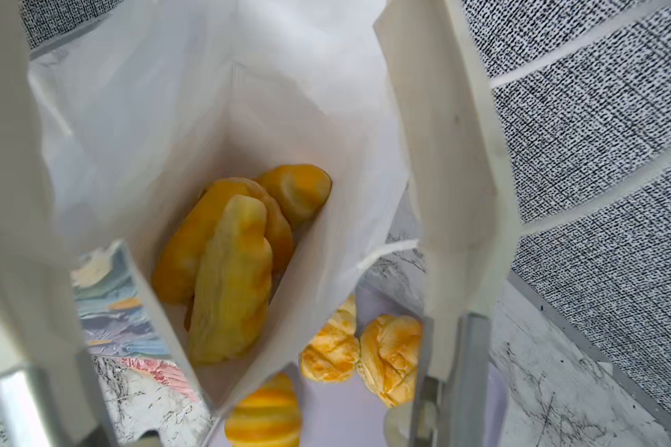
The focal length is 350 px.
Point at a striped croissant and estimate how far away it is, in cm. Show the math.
Pixel: (262, 428)
Edge pixels: (232, 444), (301, 422)
Span in pixels = √((301 - 232)² + (444 - 422)²) = 72 px
Real span ≈ 6.2 cm
Distance from the camera = focal length · real span / span in pixels = 350 · 6.2 / 72 = 30.1 cm
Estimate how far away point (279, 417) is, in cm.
30.2
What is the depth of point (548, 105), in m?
0.351
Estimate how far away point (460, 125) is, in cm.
8.1
